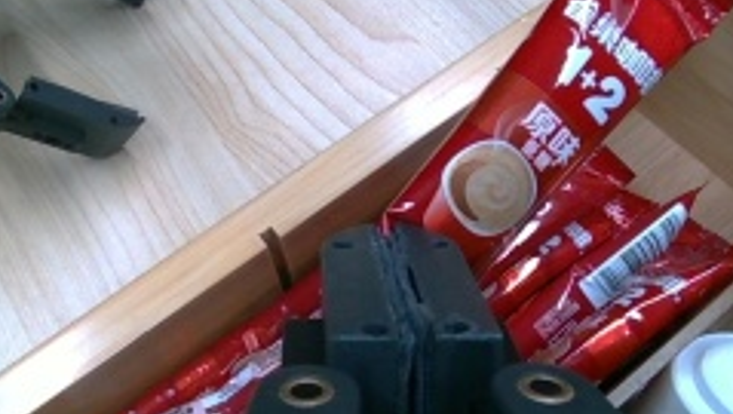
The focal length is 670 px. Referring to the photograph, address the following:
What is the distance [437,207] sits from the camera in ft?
0.419

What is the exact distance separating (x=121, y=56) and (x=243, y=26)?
0.050 m

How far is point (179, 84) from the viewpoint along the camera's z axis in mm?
255

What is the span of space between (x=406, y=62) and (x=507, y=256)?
0.118 m

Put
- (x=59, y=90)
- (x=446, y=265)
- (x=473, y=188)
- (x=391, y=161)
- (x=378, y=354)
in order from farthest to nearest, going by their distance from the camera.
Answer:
(x=59, y=90)
(x=391, y=161)
(x=473, y=188)
(x=446, y=265)
(x=378, y=354)

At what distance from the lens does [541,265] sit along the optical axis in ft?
0.523

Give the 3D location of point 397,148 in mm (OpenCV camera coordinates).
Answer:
(7, -13, 153)

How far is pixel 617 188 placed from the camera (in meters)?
0.169

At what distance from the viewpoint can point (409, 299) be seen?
0.295 ft

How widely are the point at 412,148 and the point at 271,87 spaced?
112mm

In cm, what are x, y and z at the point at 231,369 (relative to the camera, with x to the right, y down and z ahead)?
(-3.2, 3.8, 15.3)

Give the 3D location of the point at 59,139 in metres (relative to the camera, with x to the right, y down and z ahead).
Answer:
(-0.102, -0.022, 0.217)

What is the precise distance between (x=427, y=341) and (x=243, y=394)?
77 millimetres

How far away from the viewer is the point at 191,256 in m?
0.141

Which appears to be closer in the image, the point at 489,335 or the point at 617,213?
the point at 489,335

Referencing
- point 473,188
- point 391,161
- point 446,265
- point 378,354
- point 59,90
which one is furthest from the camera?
point 59,90

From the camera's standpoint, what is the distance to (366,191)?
0.508 feet

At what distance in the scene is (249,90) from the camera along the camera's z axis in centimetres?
25.2

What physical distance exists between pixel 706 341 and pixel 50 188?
20.9 cm

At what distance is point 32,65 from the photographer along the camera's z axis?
261mm

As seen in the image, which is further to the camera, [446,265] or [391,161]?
[391,161]

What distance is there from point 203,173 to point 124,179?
0.029 meters

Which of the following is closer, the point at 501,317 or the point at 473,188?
the point at 473,188
